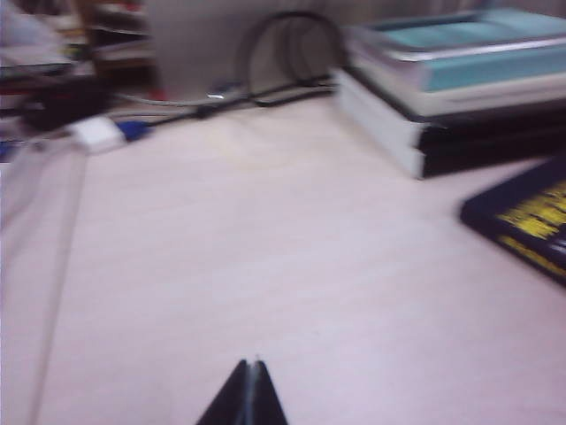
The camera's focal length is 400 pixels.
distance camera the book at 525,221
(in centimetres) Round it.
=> Its depth is about 31 cm.
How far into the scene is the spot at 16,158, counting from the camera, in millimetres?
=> That's 400 mm.
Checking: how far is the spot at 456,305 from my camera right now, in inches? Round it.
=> Somewhere near 10 in.
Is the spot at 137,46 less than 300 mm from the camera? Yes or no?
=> no
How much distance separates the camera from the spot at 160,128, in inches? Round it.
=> Its depth is about 20 in.
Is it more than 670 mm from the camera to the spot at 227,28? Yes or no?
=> no
